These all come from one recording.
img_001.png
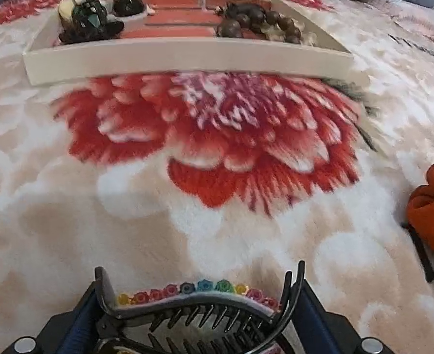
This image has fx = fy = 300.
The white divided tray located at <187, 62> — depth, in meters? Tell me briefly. Somewhere near 0.26 m.
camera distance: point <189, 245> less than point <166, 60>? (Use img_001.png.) Yes.
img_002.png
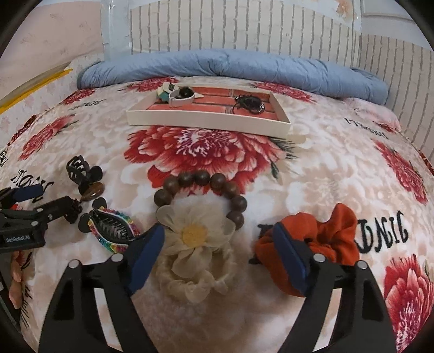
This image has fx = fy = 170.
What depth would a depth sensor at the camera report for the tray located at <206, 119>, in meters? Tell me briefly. The camera is 0.29 m from the tray located at <206, 119>.
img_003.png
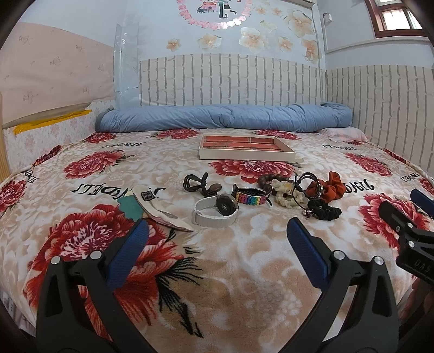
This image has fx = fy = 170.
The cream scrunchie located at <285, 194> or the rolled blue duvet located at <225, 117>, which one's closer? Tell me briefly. The cream scrunchie, it seems.
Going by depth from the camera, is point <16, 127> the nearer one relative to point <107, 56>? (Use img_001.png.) Yes.
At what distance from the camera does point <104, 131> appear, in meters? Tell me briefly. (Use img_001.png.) That's 0.19 m.
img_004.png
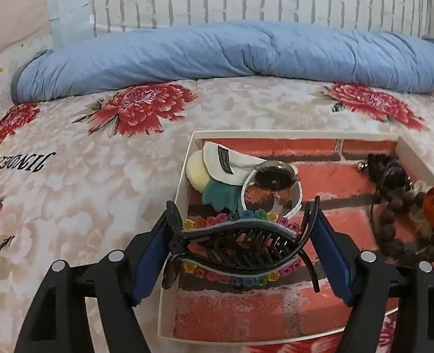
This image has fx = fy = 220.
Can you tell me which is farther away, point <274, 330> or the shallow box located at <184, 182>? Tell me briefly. The more distant is the shallow box located at <184, 182>.
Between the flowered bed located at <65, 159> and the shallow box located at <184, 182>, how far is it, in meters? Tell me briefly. approx 0.25 m
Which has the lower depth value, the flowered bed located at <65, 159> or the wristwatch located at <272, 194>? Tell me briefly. The wristwatch is closer.
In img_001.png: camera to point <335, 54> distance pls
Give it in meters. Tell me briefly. Estimated at 0.28 m.
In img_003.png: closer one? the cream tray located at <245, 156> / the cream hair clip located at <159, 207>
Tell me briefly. The cream hair clip is in front.
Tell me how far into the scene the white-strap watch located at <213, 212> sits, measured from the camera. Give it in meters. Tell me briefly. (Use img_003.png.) Depth: 0.29 m.
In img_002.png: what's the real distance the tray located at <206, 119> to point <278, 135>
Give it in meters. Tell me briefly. Close to 0.14 m.
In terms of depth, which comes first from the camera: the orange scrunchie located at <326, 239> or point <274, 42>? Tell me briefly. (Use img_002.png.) The orange scrunchie located at <326, 239> is closest.
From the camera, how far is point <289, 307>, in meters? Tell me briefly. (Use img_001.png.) About 0.10 m.
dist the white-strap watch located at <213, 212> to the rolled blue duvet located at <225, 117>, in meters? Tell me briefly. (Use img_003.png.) 0.85 m
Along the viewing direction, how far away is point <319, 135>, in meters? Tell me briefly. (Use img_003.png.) 1.00 m, roughly.
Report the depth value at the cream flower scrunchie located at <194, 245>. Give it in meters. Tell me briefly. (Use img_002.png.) Looks like 0.12 m.
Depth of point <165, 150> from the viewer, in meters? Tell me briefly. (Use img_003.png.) Maybe 0.61 m.
